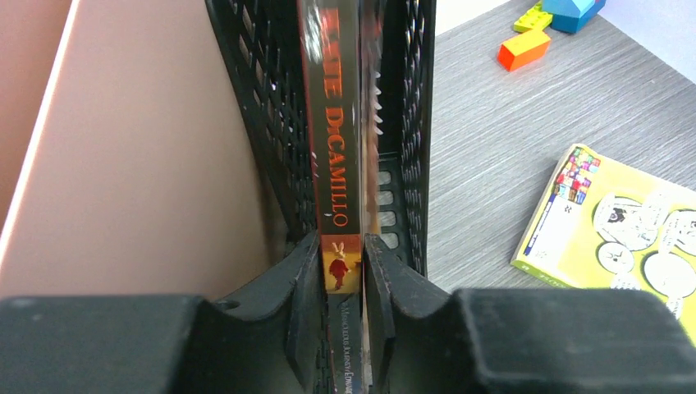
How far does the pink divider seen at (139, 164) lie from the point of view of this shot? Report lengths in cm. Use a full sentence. The camera sees the pink divider seen at (139, 164) at a depth of 10.1 cm.
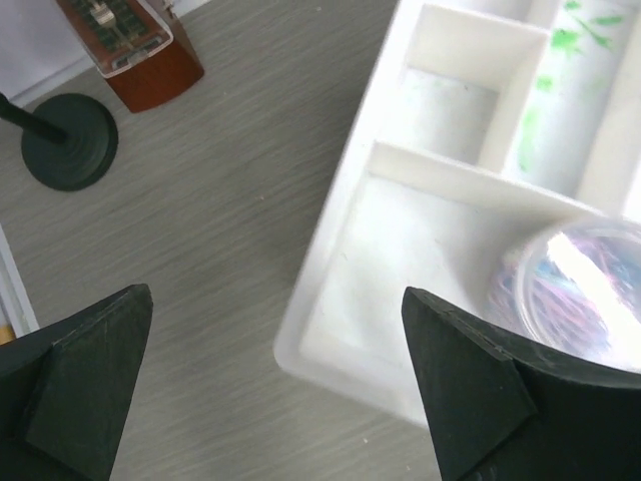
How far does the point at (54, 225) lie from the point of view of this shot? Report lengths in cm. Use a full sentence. The camera sees the point at (54, 225) at a depth of 45.3 cm.
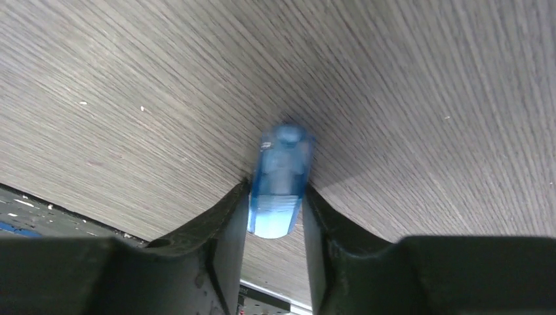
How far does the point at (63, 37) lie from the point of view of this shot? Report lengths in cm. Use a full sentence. The camera sees the point at (63, 37) at a depth of 9.0 cm.
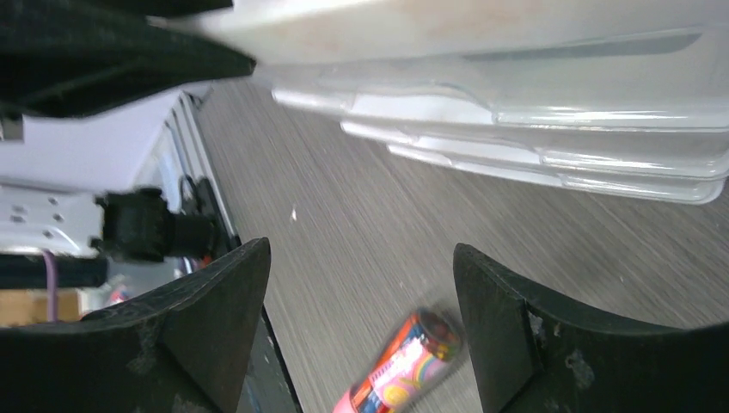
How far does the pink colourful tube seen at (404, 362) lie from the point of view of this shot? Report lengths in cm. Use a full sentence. The camera sees the pink colourful tube seen at (404, 362) at a depth of 26.3 cm.
